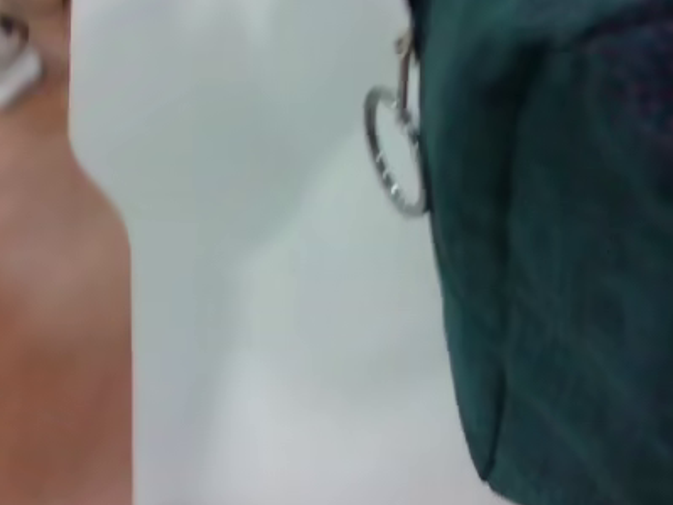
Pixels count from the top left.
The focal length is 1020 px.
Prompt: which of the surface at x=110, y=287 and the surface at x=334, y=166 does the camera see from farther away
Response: The surface at x=110, y=287

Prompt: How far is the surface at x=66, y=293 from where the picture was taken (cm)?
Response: 145 centimetres

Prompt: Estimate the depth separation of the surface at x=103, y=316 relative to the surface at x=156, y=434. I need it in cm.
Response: 107 centimetres

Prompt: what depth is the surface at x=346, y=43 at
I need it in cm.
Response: 37 centimetres

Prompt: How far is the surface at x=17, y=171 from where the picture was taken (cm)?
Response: 158 centimetres

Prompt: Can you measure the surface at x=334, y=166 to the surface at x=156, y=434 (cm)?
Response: 11 centimetres

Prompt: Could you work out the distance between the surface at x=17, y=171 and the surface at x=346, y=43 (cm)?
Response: 131 centimetres

